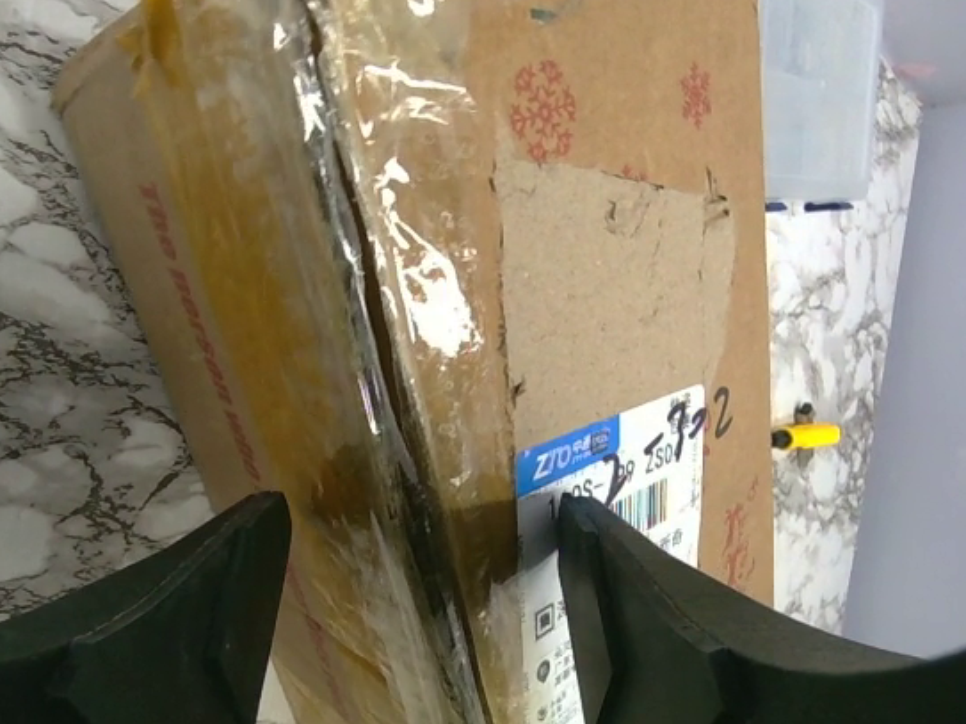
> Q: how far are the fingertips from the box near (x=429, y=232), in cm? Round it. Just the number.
6
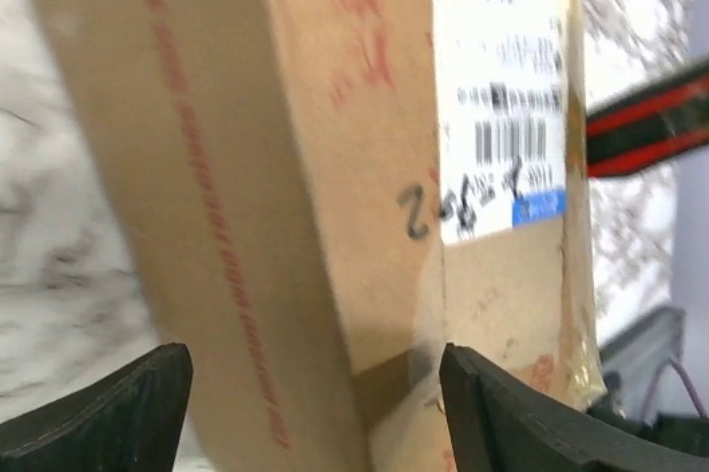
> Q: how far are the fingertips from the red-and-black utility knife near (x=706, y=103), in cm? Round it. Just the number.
16
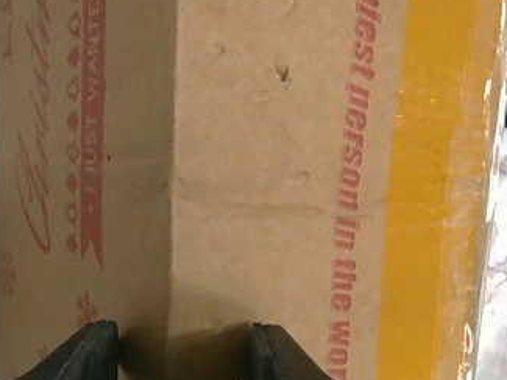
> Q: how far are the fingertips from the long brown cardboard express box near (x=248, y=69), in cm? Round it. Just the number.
6
